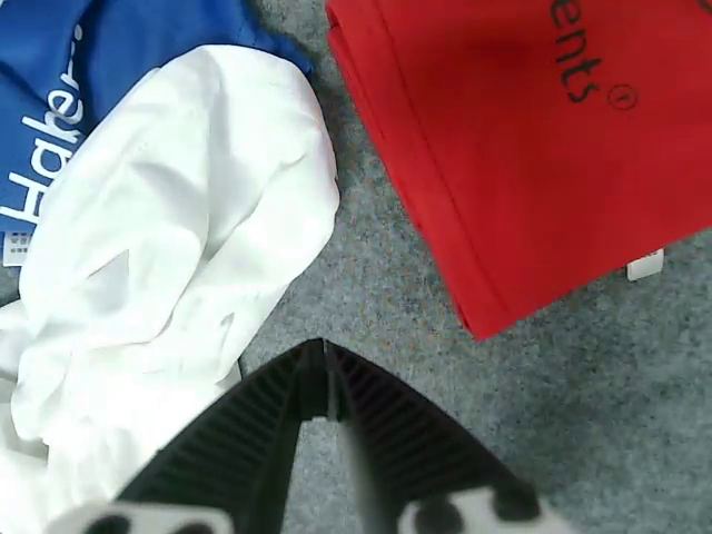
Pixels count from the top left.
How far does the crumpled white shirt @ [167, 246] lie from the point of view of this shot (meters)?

0.180m from the camera.

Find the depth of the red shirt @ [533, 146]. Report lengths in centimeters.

I'd estimate 20.0cm.

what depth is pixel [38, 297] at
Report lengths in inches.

The depth is 7.9in.

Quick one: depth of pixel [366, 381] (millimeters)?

I'd say 114mm.

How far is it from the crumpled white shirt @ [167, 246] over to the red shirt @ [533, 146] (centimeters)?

14.5cm

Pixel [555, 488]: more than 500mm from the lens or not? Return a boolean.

false

